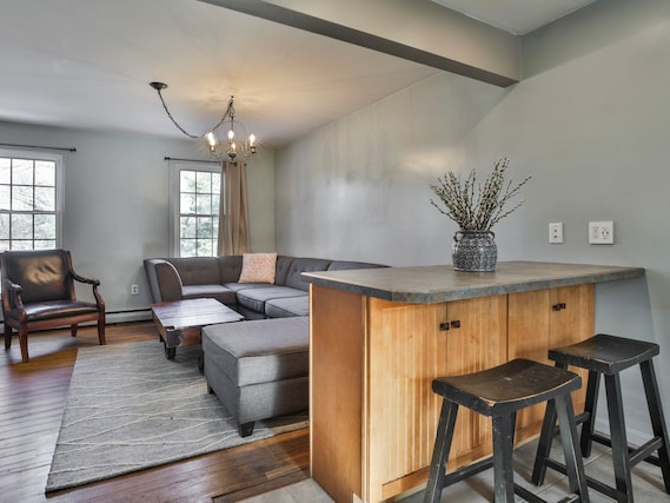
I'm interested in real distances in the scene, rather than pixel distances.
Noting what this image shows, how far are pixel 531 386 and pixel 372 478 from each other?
0.65m

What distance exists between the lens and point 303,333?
2.43 metres

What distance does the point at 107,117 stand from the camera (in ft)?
13.5

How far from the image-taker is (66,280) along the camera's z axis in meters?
4.20

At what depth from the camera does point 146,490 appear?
5.45ft

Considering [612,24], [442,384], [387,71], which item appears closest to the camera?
[442,384]

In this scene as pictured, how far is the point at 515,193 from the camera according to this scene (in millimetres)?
2517

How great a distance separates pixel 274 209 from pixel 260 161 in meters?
0.71

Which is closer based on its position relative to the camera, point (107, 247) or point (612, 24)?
point (612, 24)

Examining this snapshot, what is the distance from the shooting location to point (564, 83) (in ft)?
7.35

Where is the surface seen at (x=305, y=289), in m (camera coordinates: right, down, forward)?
(-0.34, 0.43, 4.55)

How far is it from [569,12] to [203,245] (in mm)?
4671

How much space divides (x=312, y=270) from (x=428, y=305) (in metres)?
2.93

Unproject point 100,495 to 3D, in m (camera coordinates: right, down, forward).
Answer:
(-0.98, 1.02, 1.63)

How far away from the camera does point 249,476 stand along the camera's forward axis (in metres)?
1.78

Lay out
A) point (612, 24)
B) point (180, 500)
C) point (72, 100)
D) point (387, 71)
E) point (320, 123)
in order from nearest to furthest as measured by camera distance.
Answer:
point (180, 500) → point (612, 24) → point (387, 71) → point (72, 100) → point (320, 123)

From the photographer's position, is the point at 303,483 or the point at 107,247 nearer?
the point at 303,483

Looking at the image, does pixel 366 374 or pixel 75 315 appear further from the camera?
pixel 75 315

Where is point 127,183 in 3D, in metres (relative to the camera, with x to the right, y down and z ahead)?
(-2.63, -0.86, 4.96)

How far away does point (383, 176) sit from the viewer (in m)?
3.66

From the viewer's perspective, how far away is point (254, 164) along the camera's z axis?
5768mm

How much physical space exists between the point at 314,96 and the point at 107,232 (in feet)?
10.4

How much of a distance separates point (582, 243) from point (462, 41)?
4.14 ft
